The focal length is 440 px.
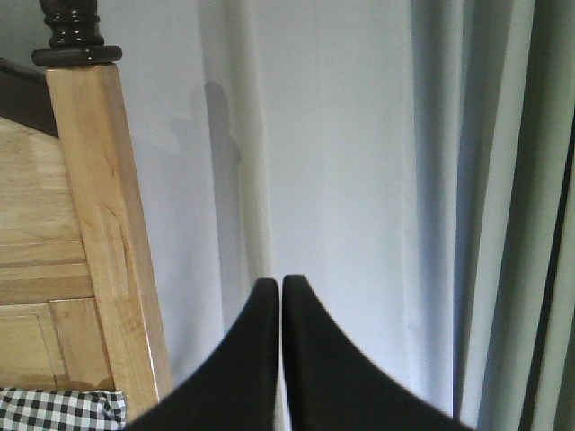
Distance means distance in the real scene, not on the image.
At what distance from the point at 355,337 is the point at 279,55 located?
17.88 inches

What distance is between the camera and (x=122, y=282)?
582 mm

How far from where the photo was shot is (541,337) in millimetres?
826

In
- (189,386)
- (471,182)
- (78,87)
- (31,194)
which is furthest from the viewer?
(471,182)

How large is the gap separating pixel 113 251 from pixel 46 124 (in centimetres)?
17.3

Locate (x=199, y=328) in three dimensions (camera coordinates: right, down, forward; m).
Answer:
(-0.133, 0.223, 0.753)

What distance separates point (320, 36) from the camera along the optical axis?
0.627 metres

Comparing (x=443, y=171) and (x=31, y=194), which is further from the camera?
(x=443, y=171)

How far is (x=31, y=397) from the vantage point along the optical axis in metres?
0.629

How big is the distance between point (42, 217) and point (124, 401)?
0.934ft

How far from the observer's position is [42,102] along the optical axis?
51.9cm

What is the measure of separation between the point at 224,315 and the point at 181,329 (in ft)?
0.245

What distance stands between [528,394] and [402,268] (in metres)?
0.435

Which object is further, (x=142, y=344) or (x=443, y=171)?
(x=443, y=171)

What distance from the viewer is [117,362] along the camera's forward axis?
619 millimetres

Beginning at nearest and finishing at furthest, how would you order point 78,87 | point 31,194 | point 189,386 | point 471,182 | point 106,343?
point 189,386
point 78,87
point 31,194
point 106,343
point 471,182

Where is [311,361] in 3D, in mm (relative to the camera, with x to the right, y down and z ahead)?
(6, 29, 78)

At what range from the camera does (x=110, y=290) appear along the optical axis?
0.585 meters

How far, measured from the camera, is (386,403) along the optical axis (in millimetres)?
64

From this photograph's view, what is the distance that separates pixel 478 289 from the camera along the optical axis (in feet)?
2.603

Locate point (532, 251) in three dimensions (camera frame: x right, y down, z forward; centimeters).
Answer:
(43.8, 9.7, 78.0)

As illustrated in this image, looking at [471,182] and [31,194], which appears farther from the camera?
[471,182]

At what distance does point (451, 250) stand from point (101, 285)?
0.553 meters
